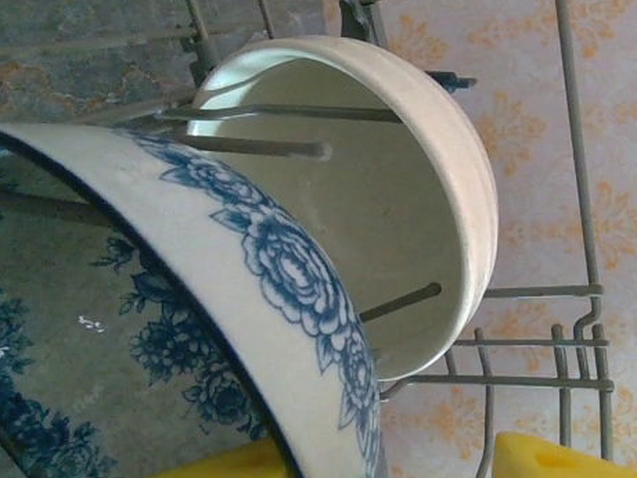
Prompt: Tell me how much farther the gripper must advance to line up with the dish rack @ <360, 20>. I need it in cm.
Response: 18.2 centimeters

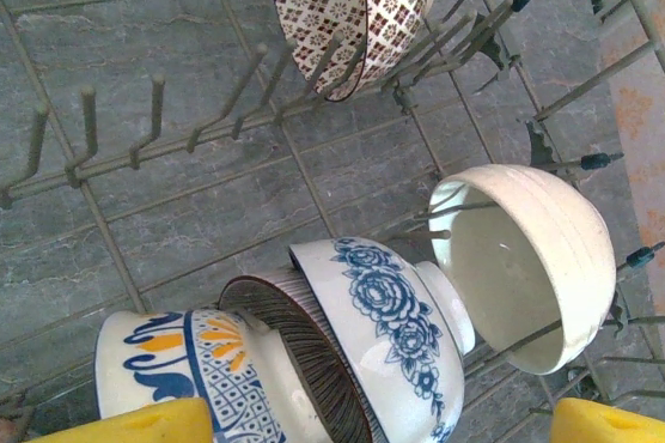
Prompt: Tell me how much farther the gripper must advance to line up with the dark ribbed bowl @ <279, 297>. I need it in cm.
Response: 9.3 centimeters

